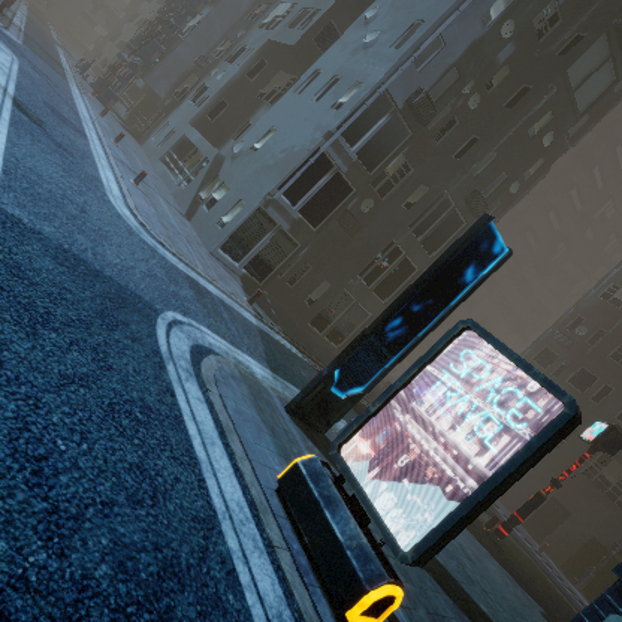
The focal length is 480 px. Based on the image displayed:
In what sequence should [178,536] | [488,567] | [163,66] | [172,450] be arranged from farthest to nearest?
[163,66] > [488,567] > [172,450] > [178,536]

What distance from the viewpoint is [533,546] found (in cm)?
2706

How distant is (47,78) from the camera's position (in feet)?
58.9

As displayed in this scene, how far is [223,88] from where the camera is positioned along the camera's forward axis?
77.5 ft

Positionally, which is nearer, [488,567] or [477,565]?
[477,565]

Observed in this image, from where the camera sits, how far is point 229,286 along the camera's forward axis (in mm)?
14995

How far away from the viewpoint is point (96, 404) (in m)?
4.77

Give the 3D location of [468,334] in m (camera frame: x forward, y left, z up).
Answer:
(6.61, -2.02, -0.25)

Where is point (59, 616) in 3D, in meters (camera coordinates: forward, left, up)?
(2.97, 1.53, -1.81)

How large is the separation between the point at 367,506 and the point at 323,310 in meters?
15.5

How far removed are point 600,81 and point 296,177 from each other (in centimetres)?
1515

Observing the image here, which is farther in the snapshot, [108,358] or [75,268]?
[75,268]

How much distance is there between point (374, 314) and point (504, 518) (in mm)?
13134

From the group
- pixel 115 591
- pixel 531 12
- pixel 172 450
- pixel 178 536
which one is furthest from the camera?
pixel 531 12

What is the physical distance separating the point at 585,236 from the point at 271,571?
5962 centimetres

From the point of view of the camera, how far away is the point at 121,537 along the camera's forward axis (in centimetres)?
384

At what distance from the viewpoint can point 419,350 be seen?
54102 mm

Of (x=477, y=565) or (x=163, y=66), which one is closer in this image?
(x=477, y=565)

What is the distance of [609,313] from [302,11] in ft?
88.0

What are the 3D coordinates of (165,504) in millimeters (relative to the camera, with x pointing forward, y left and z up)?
(4578, 1378, -1764)

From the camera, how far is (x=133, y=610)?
11.4 feet

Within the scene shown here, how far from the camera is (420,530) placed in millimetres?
11330

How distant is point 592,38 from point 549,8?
7.00 ft
